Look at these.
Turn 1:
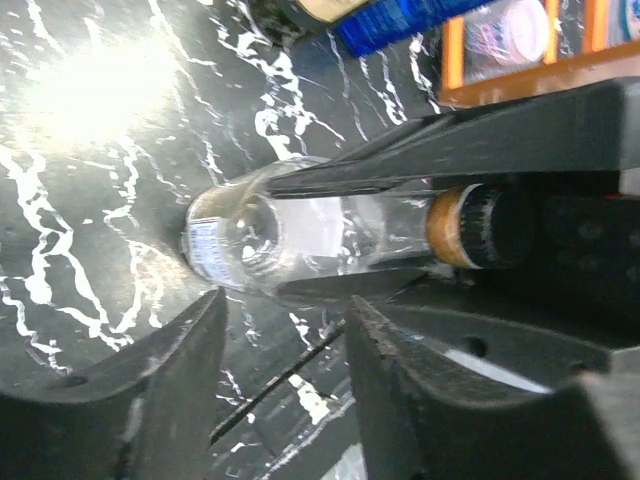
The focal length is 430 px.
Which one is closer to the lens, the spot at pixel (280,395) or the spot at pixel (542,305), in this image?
the spot at pixel (542,305)
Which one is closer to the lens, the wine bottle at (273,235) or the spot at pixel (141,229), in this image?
the wine bottle at (273,235)
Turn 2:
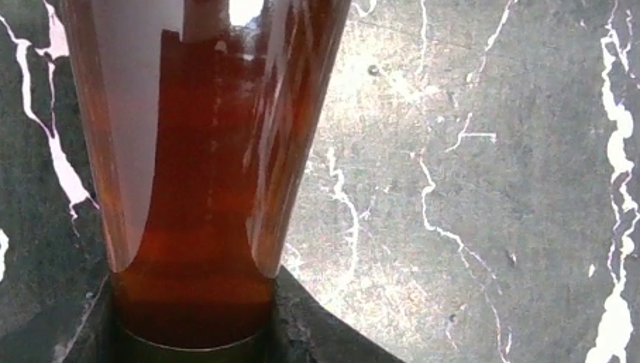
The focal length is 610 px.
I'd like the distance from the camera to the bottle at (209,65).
8.5 centimetres
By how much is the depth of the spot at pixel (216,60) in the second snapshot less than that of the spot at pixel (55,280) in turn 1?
20.8 centimetres
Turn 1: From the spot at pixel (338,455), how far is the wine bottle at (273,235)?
34.7 centimetres
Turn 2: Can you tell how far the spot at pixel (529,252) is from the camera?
17.8 centimetres
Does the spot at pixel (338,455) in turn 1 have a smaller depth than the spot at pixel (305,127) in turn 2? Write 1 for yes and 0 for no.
0
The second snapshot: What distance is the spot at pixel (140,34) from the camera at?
8.4 centimetres
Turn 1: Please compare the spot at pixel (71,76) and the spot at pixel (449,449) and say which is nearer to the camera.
the spot at pixel (449,449)
